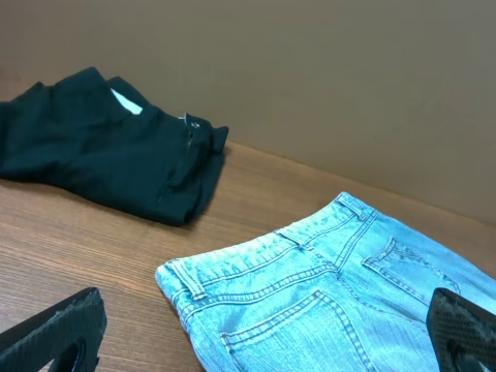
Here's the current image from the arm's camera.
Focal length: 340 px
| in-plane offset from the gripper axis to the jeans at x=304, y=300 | right: 3.5cm and down: 18.0cm |
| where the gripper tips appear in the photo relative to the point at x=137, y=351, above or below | above |
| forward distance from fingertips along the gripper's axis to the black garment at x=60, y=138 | 32.4cm |
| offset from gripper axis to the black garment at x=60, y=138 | left: 25.9cm and down: 5.6cm |
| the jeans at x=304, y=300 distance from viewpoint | 34.0cm |
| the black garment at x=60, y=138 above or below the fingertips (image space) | above |
